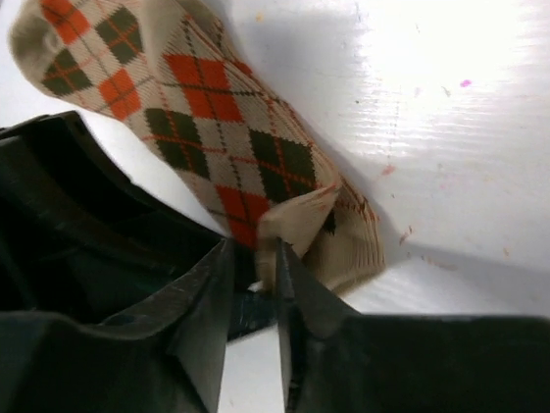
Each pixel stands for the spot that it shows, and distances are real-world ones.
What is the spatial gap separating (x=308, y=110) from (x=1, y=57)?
0.372 meters

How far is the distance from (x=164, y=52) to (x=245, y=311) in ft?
0.451

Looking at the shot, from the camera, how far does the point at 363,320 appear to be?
0.035 meters

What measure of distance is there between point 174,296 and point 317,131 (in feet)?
0.353

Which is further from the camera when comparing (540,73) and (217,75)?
(217,75)

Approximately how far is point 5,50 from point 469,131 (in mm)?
427

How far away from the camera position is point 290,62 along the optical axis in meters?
0.173

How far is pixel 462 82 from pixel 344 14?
0.178 feet

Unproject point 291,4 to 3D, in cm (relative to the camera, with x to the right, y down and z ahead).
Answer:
(0.7, -8.8, 16.6)

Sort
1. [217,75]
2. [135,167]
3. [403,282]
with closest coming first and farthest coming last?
[403,282]
[217,75]
[135,167]

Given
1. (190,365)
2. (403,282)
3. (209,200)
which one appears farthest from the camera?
(209,200)

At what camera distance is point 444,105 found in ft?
0.453

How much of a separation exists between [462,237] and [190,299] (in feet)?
0.349

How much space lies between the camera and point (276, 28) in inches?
6.85

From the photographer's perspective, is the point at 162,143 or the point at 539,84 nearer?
the point at 539,84

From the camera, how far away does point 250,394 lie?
0.247m

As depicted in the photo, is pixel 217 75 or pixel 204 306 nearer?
pixel 204 306

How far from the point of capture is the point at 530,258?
132mm

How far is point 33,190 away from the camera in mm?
116

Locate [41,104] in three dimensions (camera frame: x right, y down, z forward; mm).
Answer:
(-214, -94, 345)

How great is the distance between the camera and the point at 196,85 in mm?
199

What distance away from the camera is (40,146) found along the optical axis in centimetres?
15.1

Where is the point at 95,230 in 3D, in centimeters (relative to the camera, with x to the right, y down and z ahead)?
(-6.2, 0.8, 13.1)
